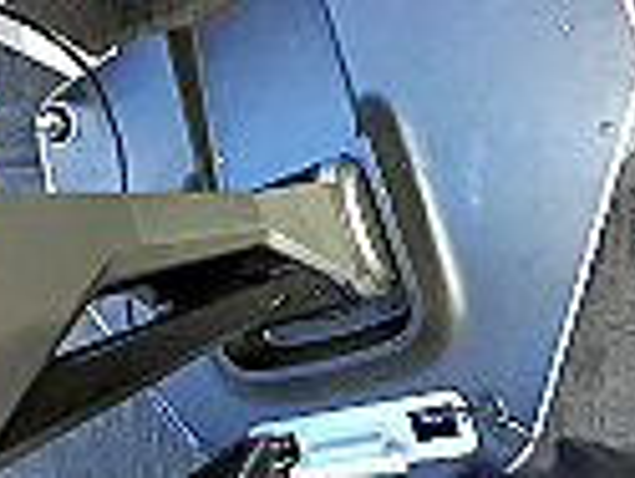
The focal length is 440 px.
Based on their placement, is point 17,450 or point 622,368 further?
point 622,368

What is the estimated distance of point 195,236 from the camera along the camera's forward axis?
0.21m

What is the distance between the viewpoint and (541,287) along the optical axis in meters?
0.36

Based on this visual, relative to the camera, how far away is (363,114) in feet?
1.40

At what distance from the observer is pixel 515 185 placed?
1.226ft

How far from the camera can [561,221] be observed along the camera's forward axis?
0.36 m

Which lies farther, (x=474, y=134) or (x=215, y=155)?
(x=215, y=155)

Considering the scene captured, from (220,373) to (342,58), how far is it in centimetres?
36.9

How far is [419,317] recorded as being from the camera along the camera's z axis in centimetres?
38.3

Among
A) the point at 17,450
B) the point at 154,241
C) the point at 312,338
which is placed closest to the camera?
the point at 17,450

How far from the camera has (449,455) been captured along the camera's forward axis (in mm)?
387

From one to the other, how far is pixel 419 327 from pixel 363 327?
89mm

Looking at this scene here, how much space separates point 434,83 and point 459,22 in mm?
57

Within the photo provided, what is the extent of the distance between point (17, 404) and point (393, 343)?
1.016ft

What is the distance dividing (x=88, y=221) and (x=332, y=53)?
38.6cm

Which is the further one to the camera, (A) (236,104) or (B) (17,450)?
(A) (236,104)

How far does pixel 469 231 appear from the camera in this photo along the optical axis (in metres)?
0.39

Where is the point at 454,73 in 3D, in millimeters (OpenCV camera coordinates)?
(123, -148, 394)

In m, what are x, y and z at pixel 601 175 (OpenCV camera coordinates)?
(0.230, -0.051, 0.347)

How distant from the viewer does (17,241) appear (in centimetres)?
13.7

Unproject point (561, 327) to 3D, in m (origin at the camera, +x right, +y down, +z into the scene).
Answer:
(0.203, 0.074, 0.358)

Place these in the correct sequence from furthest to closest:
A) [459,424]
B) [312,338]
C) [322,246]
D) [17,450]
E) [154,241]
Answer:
[312,338] → [459,424] → [322,246] → [154,241] → [17,450]

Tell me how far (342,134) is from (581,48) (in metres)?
0.22
